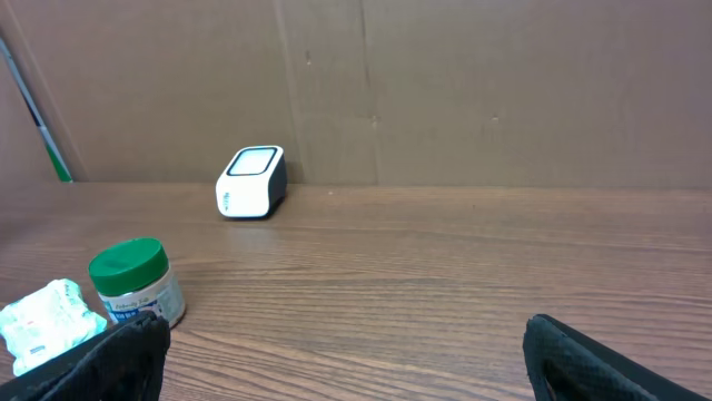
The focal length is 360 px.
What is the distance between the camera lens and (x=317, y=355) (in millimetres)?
323

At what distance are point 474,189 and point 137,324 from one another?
0.572 metres

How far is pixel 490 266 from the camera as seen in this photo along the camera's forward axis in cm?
40.8

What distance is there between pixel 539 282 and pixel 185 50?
68.5 centimetres

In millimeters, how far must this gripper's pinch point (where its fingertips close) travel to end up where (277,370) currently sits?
254

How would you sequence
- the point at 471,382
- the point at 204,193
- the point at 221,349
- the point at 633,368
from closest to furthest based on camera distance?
the point at 633,368 → the point at 471,382 → the point at 221,349 → the point at 204,193

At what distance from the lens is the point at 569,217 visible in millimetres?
482

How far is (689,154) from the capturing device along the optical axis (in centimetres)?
49.4

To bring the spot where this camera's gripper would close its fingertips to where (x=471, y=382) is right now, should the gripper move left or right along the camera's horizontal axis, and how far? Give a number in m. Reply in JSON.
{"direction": "right", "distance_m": 0.093}

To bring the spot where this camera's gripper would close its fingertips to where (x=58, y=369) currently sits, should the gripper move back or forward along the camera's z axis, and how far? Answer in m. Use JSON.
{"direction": "back", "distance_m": 0.031}

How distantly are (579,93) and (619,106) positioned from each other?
0.055 metres

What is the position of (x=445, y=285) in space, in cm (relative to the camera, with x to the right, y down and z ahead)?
(10.0, 9.3, 38.7)

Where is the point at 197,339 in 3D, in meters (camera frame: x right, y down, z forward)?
(-0.154, 0.139, 0.356)

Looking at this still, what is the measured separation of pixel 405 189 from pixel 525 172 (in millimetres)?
192

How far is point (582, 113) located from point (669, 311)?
29.6cm

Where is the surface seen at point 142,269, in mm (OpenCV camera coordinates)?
(-196, 65, 335)

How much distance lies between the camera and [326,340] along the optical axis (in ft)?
1.107

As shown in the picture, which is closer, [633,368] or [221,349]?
[633,368]

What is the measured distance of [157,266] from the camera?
0.346 meters

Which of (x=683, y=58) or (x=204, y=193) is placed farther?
(x=204, y=193)

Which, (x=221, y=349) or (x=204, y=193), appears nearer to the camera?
(x=221, y=349)

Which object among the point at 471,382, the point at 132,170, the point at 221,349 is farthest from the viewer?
the point at 132,170

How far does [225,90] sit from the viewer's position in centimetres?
67.3

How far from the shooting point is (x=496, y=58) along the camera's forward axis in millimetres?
515

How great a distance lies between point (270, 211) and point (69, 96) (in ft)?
1.985

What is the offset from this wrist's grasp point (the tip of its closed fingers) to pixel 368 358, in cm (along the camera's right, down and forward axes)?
(1.4, 10.4, 21.9)

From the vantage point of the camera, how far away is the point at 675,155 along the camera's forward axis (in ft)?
1.637
